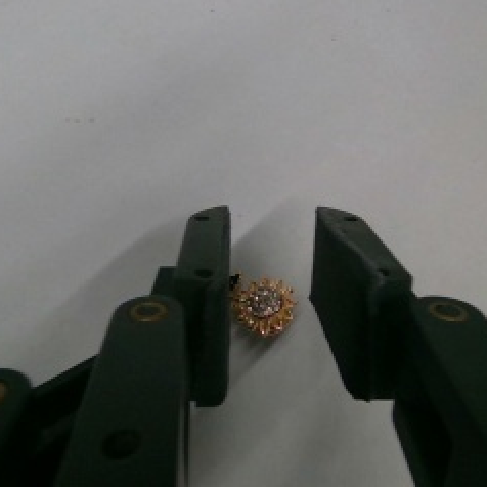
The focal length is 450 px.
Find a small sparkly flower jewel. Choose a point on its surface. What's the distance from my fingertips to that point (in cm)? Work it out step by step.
Where the fingertips would meet: at (281, 249), depth ≈ 11.2 cm
Small sparkly flower jewel: at (264, 303), depth ≈ 11.3 cm
Forward = object depth - fingertip depth = 11.3 - 11.2 = 0.1 cm
Right of the fingertips ≈ -0.4 cm
Down from the fingertips ≈ 1.4 cm
Total distance = √(forward² + right² + down²) = √(0.1² + (-0.4)² + 1.4²) = 1.5 cm
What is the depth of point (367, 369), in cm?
8.0
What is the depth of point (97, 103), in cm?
12.2
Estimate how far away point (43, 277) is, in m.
0.108
